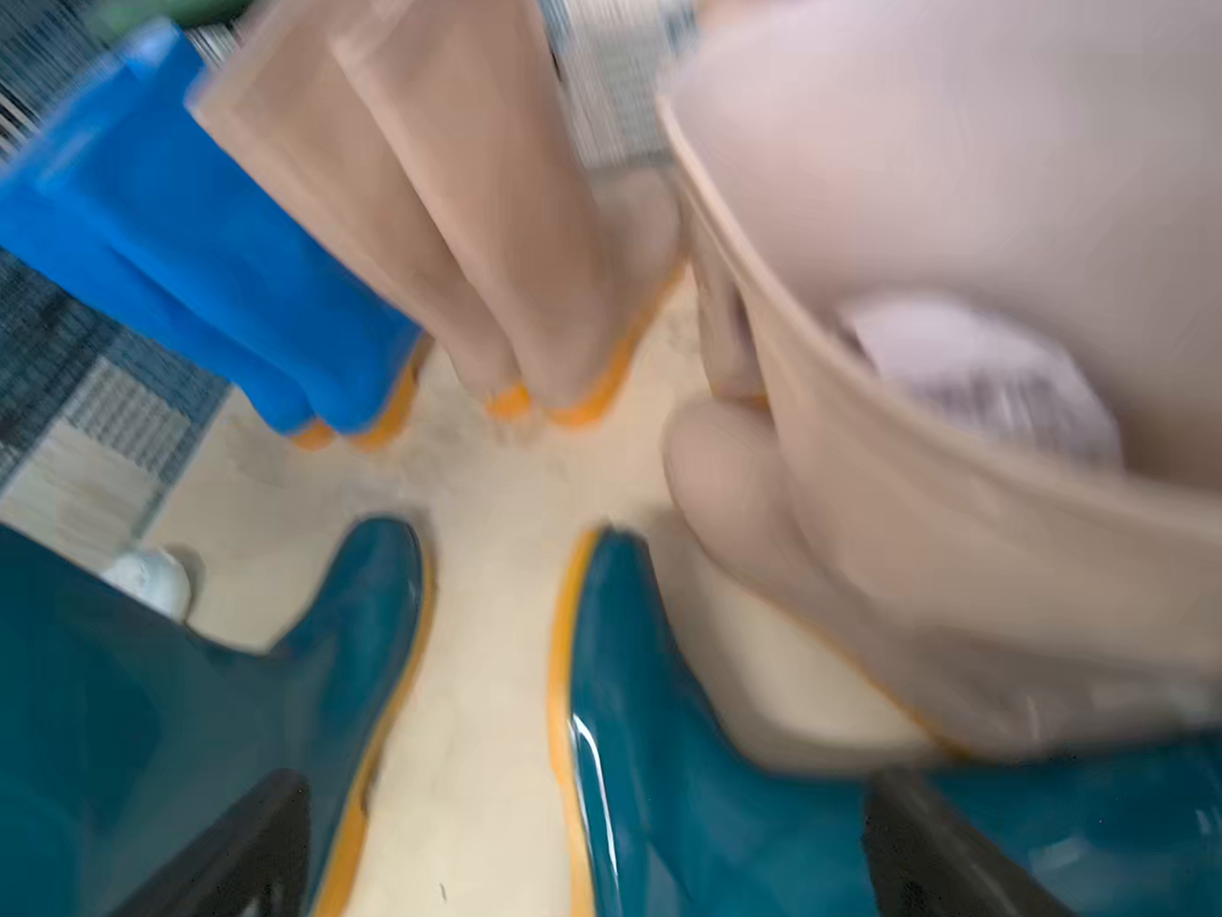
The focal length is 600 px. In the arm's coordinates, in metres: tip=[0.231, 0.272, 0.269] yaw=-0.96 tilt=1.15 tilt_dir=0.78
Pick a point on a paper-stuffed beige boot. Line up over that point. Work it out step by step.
Paper-stuffed beige boot: pixel (565, 256)
Where the gripper would land: (764, 910)
Gap right in the picture ≈ -0.057 m
Gap up in the picture ≈ 0.310 m
Picture right, in the arm's axes = (cos(yaw), sin(yaw)) = (cos(-0.96), sin(-0.96)) = (0.574, -0.819)
Picture up, in the arm's axes = (-sin(yaw), cos(yaw)) = (0.819, 0.574)
Move = gap right × picture right + gap up × picture up = -0.057 × (0.574, -0.819) + 0.310 × (0.819, 0.574) = (0.221, 0.225) m
New position = tip + move = (0.231, 0.272) + (0.221, 0.225) = (0.452, 0.497) m
Distance to move = √(0.221² + 0.225²) = 0.315 m
Lined up already (within 0.02 m)? 0.315 ≥ 0.02, so no
